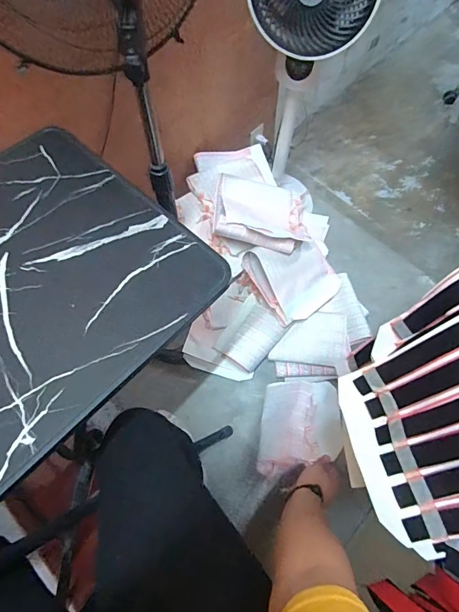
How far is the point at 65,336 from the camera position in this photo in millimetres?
458

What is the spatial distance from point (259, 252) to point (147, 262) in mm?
529

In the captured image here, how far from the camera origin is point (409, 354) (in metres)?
0.47

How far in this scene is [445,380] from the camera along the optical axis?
43.8cm

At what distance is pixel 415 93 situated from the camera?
159.3cm

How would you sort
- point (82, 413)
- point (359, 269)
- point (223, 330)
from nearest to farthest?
point (82, 413), point (223, 330), point (359, 269)

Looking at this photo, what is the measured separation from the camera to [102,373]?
44.3 centimetres

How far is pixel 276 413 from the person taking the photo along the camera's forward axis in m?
0.80

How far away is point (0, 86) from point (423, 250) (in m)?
1.22

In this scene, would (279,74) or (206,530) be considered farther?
(279,74)

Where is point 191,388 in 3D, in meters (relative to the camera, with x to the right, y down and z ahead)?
(-0.102, 0.223, 1.079)

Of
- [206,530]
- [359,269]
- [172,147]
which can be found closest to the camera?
[206,530]

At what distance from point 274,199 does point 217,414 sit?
0.60 m

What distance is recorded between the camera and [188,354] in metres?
1.08

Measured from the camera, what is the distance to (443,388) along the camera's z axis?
440mm

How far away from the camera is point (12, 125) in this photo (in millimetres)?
653

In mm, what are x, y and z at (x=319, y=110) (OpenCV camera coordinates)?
(345, -744, 1471)

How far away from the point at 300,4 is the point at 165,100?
35.1cm

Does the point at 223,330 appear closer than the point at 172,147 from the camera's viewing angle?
No

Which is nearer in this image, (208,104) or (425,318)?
(425,318)

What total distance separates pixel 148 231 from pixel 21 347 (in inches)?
8.02

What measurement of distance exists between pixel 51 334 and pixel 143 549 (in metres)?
0.30

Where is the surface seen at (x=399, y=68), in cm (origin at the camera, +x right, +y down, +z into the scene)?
(71.0, -99.6, 160.6)
